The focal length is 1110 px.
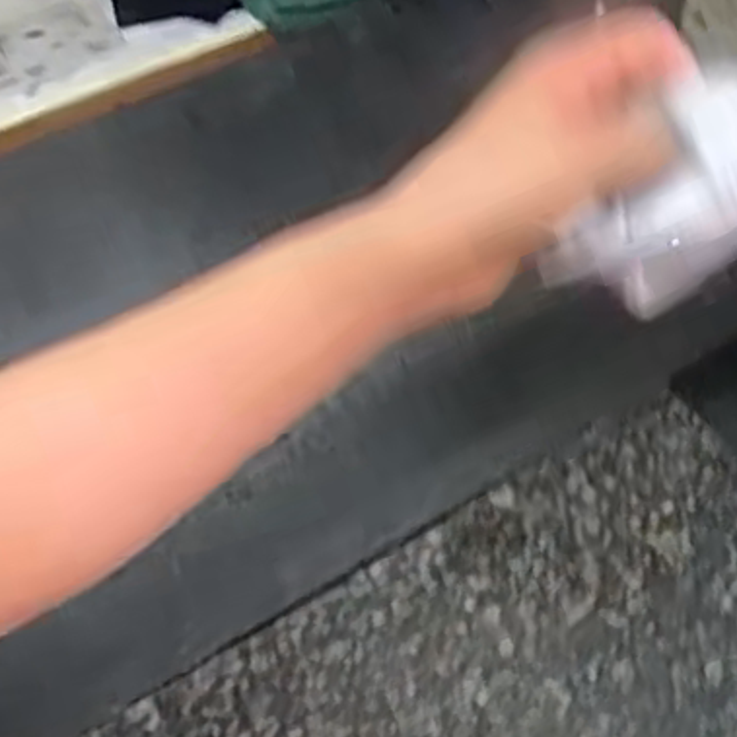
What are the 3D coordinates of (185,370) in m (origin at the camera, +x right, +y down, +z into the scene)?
(-0.058, 0.001, 0.377)

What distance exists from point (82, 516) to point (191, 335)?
68 millimetres

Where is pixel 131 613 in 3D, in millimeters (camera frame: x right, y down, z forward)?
(-100, 106, 498)

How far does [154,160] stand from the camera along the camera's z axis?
71.3 cm

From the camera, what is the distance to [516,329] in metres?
0.563

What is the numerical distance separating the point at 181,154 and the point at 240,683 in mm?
360

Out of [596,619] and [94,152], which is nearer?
[596,619]

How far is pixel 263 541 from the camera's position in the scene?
513 millimetres

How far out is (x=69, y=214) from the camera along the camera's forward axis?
0.705 metres

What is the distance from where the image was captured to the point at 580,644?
0.459 metres

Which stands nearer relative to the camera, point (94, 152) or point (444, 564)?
point (444, 564)

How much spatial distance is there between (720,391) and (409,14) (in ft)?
1.284

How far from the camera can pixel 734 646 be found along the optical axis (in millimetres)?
449

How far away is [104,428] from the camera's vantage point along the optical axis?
0.377 metres

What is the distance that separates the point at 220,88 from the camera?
0.720 meters

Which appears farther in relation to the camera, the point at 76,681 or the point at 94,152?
the point at 94,152

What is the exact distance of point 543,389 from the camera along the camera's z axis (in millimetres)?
547

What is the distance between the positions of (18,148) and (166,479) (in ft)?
1.324

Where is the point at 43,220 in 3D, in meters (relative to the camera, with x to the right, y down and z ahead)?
(-0.188, -0.087, 0.704)

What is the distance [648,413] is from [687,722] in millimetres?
156

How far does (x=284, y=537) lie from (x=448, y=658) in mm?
96
